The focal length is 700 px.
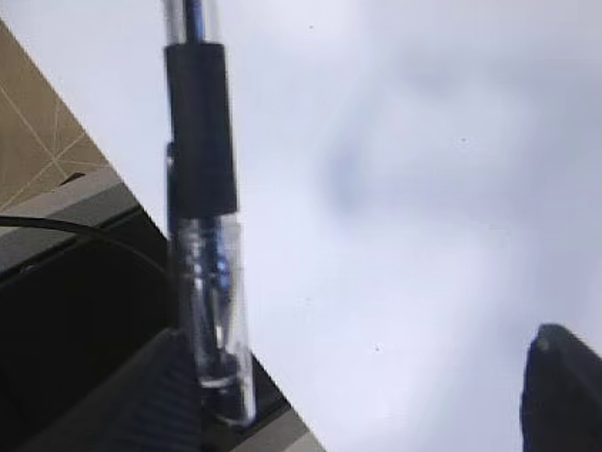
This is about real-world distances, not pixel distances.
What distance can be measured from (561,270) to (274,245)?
5.23 inches

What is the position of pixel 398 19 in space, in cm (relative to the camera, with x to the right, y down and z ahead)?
(4.5, -9.5, 31.5)

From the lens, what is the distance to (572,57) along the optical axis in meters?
0.295

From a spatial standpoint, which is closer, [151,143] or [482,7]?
[482,7]

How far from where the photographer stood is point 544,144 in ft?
0.986

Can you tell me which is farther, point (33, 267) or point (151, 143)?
point (33, 267)

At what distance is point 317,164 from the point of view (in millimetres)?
330

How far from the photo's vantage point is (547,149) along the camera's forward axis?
0.985 ft

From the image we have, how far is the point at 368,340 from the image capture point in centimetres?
32.8

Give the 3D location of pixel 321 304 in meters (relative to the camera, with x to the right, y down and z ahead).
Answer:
(0.010, 0.037, 0.334)

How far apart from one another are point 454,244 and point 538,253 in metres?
0.037

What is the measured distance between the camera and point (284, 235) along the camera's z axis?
337 millimetres

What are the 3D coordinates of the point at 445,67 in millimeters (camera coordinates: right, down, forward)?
(65, -72, 310)

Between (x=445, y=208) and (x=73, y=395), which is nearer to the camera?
(x=445, y=208)

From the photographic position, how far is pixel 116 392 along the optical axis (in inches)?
3.84

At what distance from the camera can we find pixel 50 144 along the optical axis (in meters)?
1.350

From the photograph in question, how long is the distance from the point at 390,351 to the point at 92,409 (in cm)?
24.4

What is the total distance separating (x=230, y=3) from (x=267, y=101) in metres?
0.051

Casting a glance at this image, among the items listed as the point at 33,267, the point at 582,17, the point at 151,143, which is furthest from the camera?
the point at 33,267

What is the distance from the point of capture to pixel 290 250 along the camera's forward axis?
1.105ft

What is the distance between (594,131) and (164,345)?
0.796ft

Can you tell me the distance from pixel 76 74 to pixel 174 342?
284mm

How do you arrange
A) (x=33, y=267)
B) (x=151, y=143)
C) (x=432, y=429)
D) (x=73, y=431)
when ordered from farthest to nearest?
(x=33, y=267) → (x=151, y=143) → (x=432, y=429) → (x=73, y=431)
